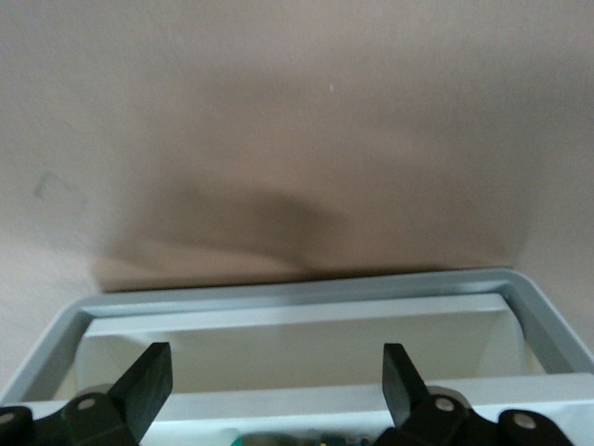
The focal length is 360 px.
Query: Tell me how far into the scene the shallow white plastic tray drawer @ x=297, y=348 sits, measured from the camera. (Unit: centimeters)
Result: Roughly 22.1 centimeters.
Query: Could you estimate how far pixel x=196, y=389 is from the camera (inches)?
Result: It's roughly 9.5 inches from the lens.
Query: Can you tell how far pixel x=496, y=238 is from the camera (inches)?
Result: I'd estimate 8.1 inches.
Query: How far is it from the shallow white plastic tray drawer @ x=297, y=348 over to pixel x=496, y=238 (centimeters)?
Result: roughly 13.4 centimeters
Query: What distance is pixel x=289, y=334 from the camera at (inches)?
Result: 8.4 inches.
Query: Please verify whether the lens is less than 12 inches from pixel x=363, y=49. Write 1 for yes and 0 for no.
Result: 1
